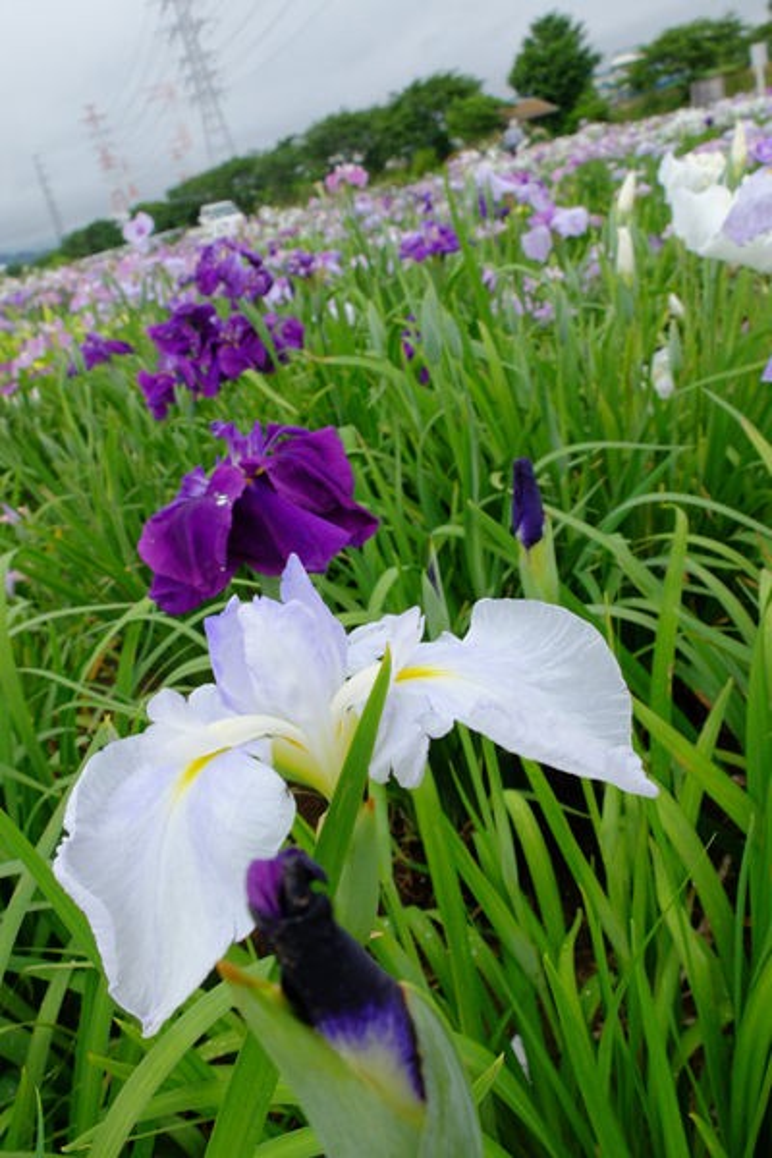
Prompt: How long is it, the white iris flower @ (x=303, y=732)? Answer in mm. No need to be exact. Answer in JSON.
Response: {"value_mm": 134}

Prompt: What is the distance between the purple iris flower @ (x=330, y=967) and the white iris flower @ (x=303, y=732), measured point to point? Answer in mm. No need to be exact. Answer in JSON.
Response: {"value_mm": 95}

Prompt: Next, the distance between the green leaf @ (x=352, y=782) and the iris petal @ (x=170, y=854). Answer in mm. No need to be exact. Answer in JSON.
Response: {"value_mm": 43}

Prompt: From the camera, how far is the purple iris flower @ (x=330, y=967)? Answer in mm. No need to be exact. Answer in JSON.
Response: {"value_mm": 222}

